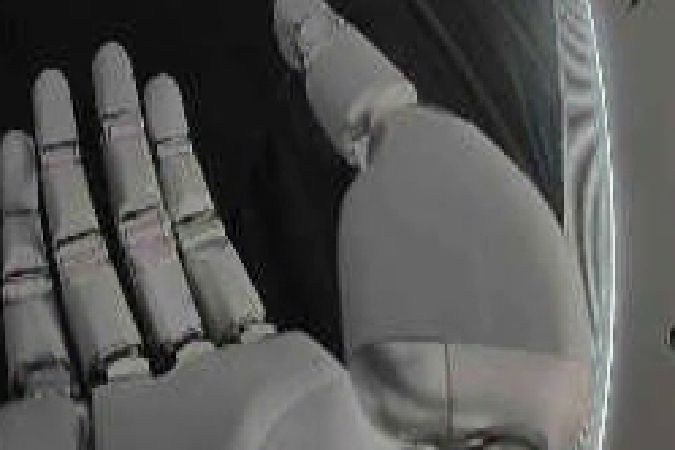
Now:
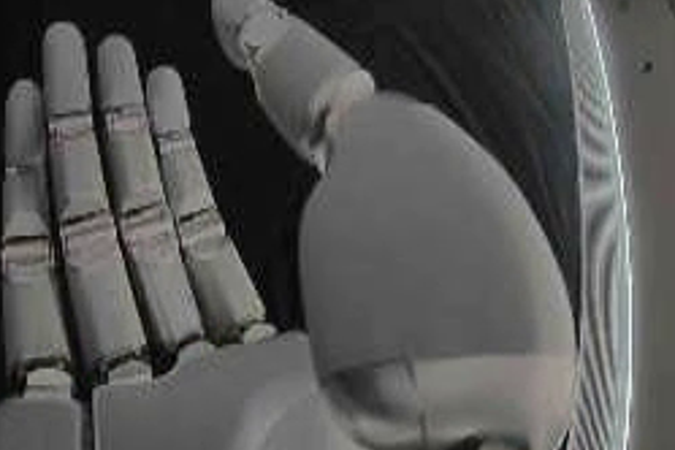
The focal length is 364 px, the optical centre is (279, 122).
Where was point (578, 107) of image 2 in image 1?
[561, 41]
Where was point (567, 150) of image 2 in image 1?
[552, 85]
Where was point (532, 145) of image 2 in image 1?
[516, 77]
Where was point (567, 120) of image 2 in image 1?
[551, 55]
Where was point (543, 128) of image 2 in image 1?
[527, 61]
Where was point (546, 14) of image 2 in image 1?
out of view
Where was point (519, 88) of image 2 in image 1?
[502, 18]
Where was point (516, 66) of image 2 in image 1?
out of view
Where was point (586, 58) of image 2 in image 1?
out of view
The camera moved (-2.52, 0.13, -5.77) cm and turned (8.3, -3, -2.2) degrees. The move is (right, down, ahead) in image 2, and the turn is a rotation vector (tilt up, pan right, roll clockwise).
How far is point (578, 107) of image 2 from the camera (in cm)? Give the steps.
Match in image 1: (561, 41)
Lens distortion: too large to triangulate
Depth ≈ 176.9 cm
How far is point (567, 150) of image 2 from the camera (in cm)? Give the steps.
Match in image 1: (552, 85)
Lens distortion: too large to triangulate
Depth ≈ 152.8 cm
